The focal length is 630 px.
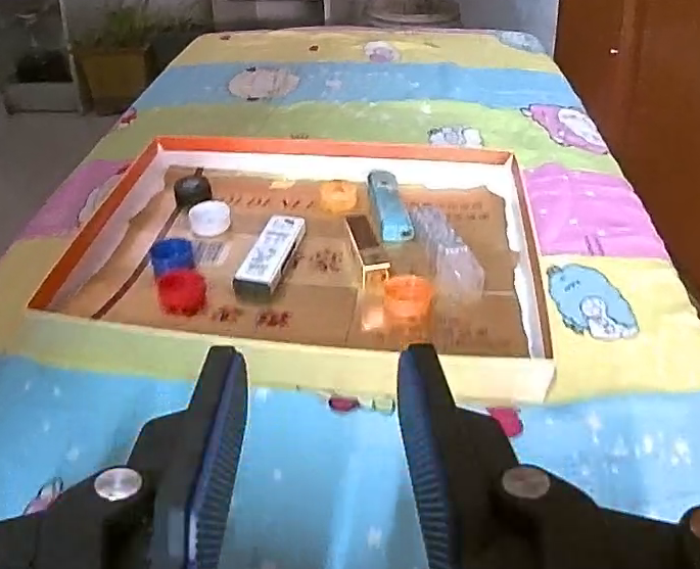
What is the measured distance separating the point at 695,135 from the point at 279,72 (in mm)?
512

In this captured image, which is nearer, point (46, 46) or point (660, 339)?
point (660, 339)

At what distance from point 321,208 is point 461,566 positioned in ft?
1.365

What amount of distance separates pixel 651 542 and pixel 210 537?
0.201 ft

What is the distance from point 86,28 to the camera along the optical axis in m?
1.775

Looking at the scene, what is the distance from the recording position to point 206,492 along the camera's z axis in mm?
86

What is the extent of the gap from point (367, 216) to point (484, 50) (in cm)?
45.7

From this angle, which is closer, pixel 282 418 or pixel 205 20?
pixel 282 418

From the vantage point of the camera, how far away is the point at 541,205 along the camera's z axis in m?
0.478

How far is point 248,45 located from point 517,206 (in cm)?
51.9

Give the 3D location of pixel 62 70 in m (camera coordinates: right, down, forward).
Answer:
(-0.972, -0.700, 1.868)

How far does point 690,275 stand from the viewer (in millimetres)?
715

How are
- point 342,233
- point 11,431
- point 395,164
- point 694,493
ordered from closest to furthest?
point 694,493
point 11,431
point 342,233
point 395,164

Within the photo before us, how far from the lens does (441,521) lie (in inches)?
3.20

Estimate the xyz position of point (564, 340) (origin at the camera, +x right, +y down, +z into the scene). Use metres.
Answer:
(0.130, 0.036, 0.367)

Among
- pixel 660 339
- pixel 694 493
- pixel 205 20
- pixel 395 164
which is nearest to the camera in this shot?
pixel 694 493

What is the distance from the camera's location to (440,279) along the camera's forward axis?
0.398 metres

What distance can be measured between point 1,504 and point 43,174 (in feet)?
5.157

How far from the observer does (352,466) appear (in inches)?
11.90

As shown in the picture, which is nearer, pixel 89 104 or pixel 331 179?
pixel 331 179

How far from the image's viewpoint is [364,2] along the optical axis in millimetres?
1829

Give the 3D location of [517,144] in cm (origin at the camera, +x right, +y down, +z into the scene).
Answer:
(15.7, -12.7, 55.9)

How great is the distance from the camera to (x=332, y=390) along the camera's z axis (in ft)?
1.098
